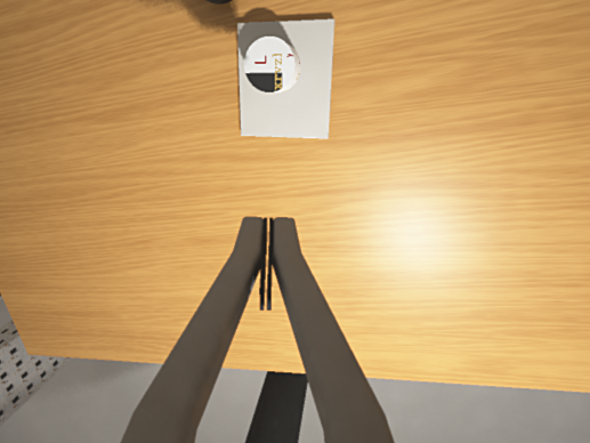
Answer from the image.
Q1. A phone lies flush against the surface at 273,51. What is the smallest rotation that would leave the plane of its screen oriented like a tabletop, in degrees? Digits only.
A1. 0

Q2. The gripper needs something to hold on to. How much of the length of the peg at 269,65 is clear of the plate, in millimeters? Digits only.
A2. 28

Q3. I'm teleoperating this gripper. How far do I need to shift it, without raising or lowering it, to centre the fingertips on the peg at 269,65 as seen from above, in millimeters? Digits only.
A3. 85

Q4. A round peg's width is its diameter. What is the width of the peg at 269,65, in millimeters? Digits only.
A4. 40

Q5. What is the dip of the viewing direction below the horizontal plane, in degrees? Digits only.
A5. 65

